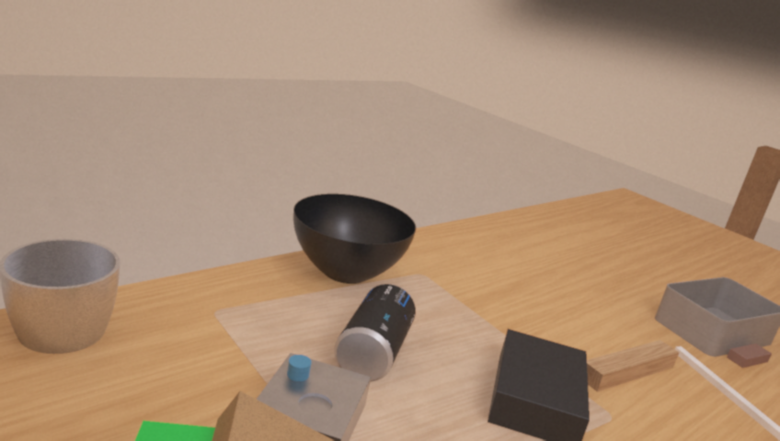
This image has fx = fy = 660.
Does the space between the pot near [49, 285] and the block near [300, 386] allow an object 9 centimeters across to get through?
Yes

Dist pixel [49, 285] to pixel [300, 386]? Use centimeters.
Approx. 32 centimeters

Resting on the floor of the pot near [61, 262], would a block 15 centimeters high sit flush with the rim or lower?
No

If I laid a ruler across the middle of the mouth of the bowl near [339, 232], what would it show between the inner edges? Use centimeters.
Approx. 17 centimeters

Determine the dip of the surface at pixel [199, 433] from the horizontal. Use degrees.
Approx. 0 degrees

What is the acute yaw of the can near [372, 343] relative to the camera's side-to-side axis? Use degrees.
Approx. 75 degrees

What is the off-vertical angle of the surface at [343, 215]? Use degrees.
Approx. 23 degrees

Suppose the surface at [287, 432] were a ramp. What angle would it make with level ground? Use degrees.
Approx. 27 degrees

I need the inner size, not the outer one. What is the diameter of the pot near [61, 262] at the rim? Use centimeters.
Approx. 10 centimeters

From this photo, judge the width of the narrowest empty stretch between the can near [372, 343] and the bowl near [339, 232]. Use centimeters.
Approx. 5 centimeters

